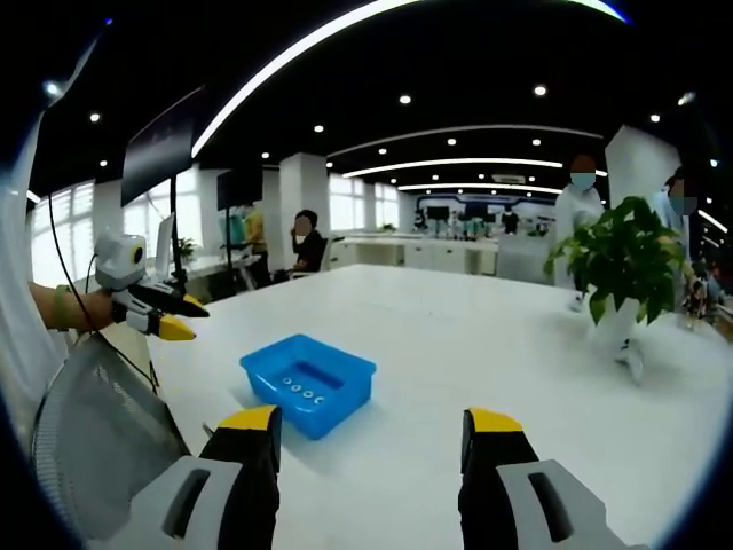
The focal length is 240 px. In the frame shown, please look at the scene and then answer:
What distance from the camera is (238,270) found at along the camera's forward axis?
2242 mm

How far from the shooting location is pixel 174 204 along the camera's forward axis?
0.73 m

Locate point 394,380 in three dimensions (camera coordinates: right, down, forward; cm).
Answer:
(3.8, 13.1, 35.3)

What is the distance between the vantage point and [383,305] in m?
0.69

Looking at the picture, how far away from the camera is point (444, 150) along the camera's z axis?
13.357 feet

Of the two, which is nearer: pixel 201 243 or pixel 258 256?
pixel 258 256

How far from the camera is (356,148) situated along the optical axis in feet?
13.00

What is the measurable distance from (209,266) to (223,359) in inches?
76.96

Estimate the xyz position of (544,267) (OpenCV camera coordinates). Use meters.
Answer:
(0.463, -0.073, 0.518)

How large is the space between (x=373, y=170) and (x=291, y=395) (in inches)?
222.03

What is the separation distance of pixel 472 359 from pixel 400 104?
345.4 cm

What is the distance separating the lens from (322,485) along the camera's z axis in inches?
7.00

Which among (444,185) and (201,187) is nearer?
(201,187)

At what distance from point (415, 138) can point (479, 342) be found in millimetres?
4356

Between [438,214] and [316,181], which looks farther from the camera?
[438,214]

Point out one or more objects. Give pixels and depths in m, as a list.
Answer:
- container (307, 382): 0.345 m

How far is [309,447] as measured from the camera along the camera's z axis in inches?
8.94

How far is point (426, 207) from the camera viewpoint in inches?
211.05
